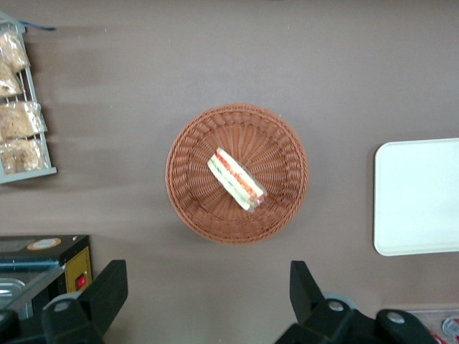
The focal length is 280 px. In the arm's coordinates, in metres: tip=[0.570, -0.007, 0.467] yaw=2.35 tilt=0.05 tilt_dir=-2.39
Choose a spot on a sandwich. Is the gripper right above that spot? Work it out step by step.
Sandwich: at (237, 178)
Spot straight below the gripper: (223, 180)
Offset right in the picture: about 0.025 m
Offset up in the picture: about 0.004 m
Picture right, in the arm's axes = (cos(yaw), sin(yaw)) = (cos(2.35), sin(2.35)) = (-0.703, 0.711)
Picture up, in the arm's axes = (-sin(yaw), cos(yaw)) = (-0.711, -0.703)
Move = offset right * picture right + offset up * picture up = 0.025 * (-0.703, 0.711) + 0.004 * (-0.711, -0.703) = (-0.020, 0.015) m
Goal = tip + move = (0.570, -0.007) + (-0.020, 0.015) = (0.550, 0.008) m
Length of the move = sqrt((-0.020)^2 + 0.015^2) = 0.025 m
Lined up (within 0.02 m)? 0.025 >= 0.02, so no
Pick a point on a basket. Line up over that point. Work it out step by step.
Basket: at (188, 207)
Spot straight below the gripper: (223, 180)
Offset right in the picture: about -0.078 m
Offset up in the picture: about -0.065 m
Picture right, in the arm's axes = (cos(yaw), sin(yaw)) = (cos(2.35), sin(2.35)) = (-0.703, 0.711)
Picture up, in the arm's axes = (-sin(yaw), cos(yaw)) = (-0.711, -0.703)
Move = offset right * picture right + offset up * picture up = -0.078 * (-0.703, 0.711) + (-0.065) * (-0.711, -0.703) = (0.101, -0.010) m
Goal = tip + move = (0.570, -0.007) + (0.101, -0.010) = (0.671, -0.017) m
Length of the move = sqrt(0.101^2 + (-0.010)^2) = 0.101 m
Lined up before moving (within 0.02 m)? 0.101 >= 0.02, so no
